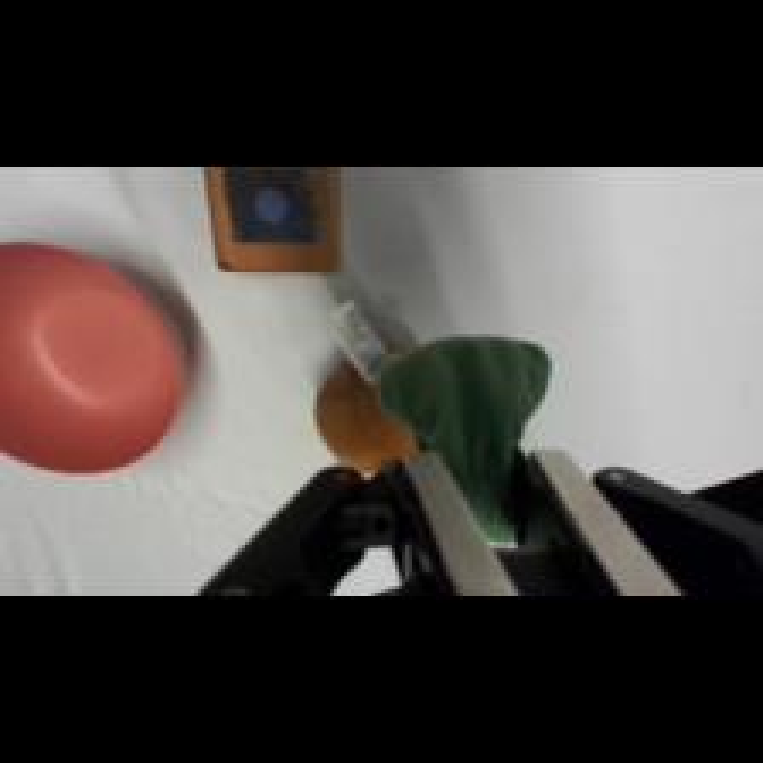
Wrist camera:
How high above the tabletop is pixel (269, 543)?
about 0.275 m
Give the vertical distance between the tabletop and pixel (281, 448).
about 0.000 m
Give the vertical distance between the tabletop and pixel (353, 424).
about 0.073 m
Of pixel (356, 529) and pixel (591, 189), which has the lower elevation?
pixel (591, 189)
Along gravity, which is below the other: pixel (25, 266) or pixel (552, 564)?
pixel (25, 266)
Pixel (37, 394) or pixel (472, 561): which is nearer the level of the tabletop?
pixel (37, 394)
